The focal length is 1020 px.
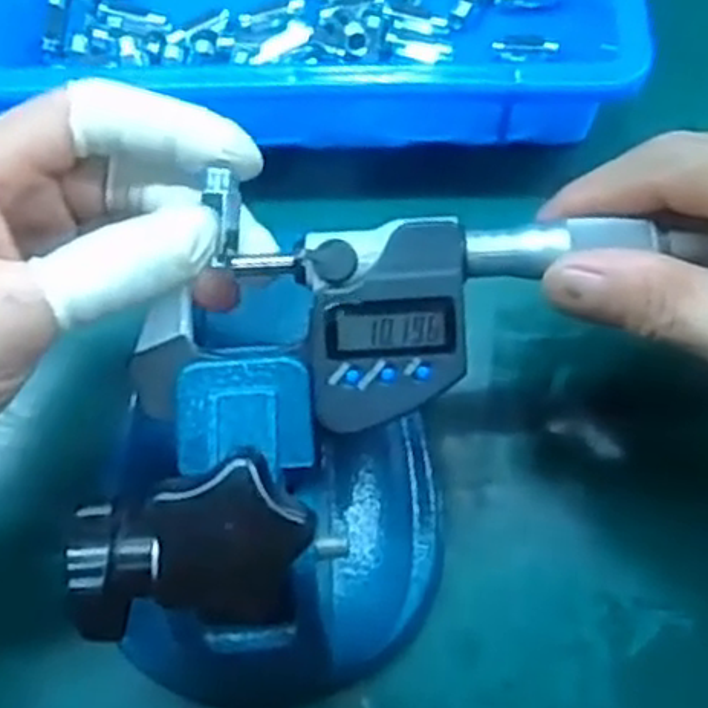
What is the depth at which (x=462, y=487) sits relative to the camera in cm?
35.9

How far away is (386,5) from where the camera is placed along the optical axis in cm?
40.7

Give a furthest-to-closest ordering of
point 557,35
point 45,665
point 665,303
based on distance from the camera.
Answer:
point 557,35, point 45,665, point 665,303

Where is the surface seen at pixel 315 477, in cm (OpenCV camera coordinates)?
(-1.1, 3.7, 32.9)

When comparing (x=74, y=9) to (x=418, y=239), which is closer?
(x=418, y=239)

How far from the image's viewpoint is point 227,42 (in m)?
0.403

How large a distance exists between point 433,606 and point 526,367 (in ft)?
0.287

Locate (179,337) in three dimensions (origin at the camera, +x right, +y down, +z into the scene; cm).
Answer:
(-4.7, -0.6, 29.1)

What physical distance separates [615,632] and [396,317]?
13.8 centimetres

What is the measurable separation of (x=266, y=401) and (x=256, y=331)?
0.109ft

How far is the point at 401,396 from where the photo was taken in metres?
0.280

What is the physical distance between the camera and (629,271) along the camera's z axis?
0.272m

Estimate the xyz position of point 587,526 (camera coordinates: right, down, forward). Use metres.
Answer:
(0.081, 0.059, 0.354)

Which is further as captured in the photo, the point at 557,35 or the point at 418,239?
the point at 557,35

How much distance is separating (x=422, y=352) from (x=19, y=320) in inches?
4.03

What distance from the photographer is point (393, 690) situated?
0.340 metres

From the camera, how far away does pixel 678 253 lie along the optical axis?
11.29 inches

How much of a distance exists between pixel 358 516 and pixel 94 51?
212mm

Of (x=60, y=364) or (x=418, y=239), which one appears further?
(x=60, y=364)

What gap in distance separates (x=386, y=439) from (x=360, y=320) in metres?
0.076

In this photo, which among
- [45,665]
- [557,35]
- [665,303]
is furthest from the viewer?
[557,35]

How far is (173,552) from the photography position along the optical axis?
264mm

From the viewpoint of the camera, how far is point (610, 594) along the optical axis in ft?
1.135
